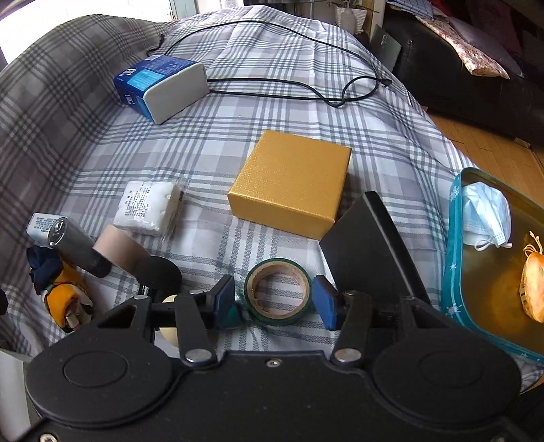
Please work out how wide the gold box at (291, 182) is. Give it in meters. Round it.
Around 0.09 m, I'd say.
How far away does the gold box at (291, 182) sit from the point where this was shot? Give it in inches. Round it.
Looks like 8 in.
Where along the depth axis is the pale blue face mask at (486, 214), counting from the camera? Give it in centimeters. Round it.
Around 20 cm.
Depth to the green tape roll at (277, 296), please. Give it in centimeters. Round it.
Looks like 19 cm.
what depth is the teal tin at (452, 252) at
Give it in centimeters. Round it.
It's 19 cm away.
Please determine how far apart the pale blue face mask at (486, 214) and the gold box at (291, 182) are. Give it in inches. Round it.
My estimate is 8 in.
